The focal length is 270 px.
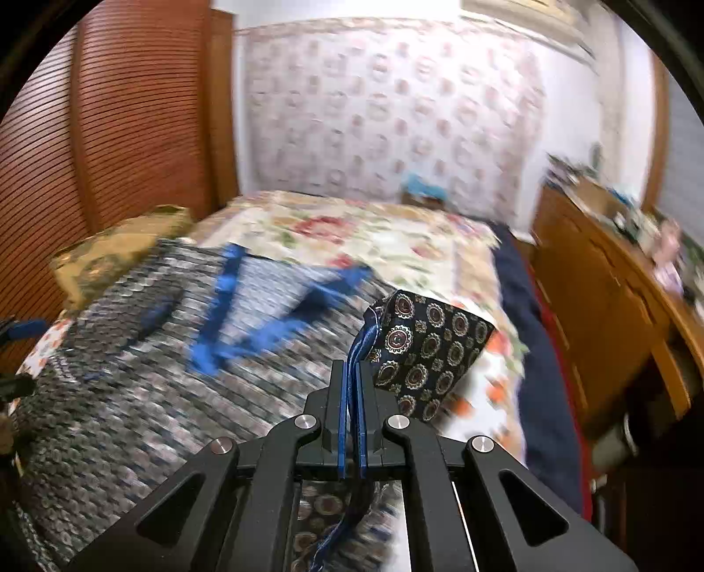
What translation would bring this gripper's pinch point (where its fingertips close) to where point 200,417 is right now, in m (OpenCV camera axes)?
(-0.134, 0.067, 0.072)

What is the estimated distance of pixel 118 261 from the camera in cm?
33.3

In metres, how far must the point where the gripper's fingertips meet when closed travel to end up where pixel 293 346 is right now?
0.153

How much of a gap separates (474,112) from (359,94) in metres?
0.826

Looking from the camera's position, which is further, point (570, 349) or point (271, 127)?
point (271, 127)

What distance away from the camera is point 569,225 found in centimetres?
118.2

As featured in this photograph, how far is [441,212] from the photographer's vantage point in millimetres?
1323

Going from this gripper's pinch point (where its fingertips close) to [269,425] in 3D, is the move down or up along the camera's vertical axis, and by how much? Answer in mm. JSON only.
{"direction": "down", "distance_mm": 64}

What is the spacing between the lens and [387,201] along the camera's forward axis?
6.597 ft

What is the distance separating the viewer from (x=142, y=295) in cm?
32.3

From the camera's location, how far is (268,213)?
124.9 cm

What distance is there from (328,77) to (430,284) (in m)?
1.771

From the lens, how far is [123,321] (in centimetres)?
28.1

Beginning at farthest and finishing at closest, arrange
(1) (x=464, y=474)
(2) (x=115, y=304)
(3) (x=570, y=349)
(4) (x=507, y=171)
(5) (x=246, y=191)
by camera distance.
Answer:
1. (5) (x=246, y=191)
2. (4) (x=507, y=171)
3. (3) (x=570, y=349)
4. (2) (x=115, y=304)
5. (1) (x=464, y=474)

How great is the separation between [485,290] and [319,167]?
66.02 inches

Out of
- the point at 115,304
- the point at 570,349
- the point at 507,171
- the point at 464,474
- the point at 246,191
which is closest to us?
the point at 464,474

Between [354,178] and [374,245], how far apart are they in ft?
3.873

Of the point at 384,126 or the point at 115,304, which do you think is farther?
the point at 384,126

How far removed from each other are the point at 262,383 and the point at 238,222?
1095 mm

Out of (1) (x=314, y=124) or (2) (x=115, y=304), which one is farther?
(1) (x=314, y=124)

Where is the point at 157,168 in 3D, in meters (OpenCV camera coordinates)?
(-0.840, -0.579, 0.863)

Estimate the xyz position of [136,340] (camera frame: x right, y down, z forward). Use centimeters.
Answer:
(-26.5, 4.9, 25.9)

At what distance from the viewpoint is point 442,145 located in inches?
64.36

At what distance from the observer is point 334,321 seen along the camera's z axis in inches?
11.62

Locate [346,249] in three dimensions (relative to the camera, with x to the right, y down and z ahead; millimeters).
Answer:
(-16, -193, 1004)

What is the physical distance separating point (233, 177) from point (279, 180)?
1.320 feet

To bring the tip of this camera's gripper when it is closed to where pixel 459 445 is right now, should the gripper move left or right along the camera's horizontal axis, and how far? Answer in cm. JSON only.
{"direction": "right", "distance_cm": 3.1}
